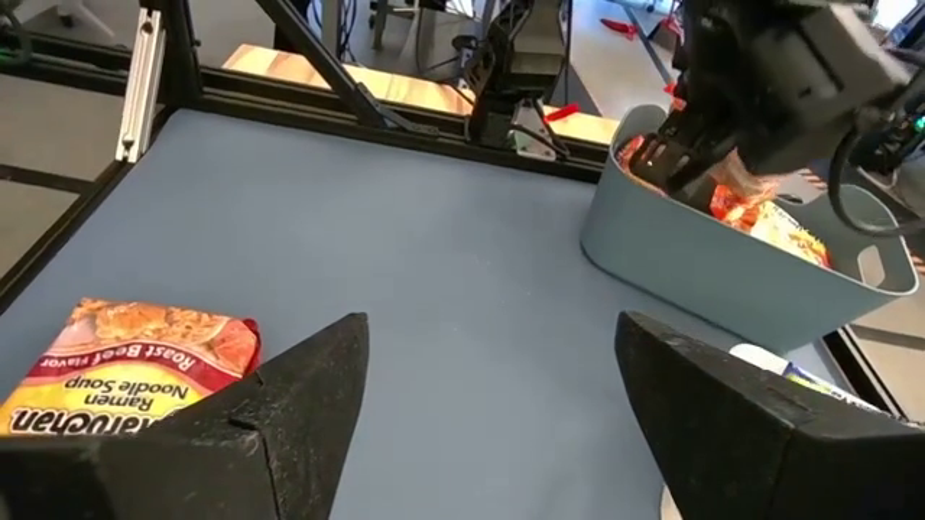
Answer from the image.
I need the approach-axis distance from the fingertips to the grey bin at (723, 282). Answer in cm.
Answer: 29.3
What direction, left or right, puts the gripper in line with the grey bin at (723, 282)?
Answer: right
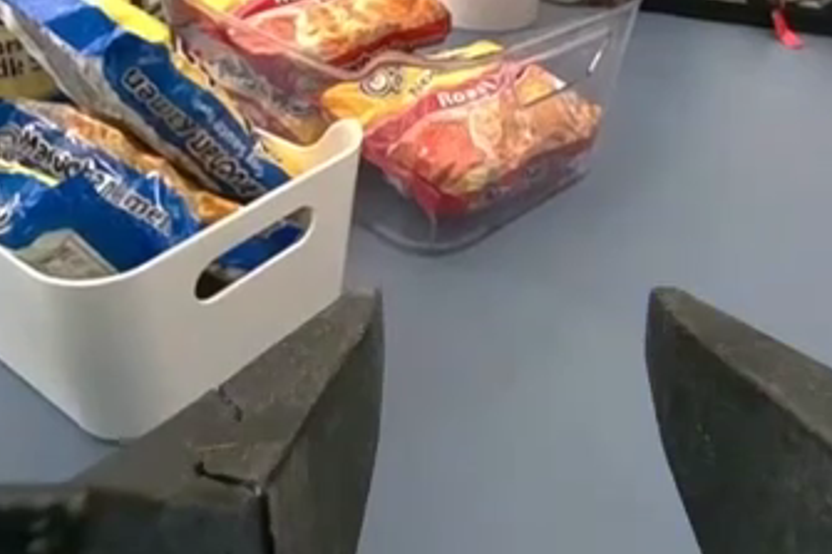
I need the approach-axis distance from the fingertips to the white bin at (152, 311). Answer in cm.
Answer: 12.7
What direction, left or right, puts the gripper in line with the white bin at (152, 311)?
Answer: left
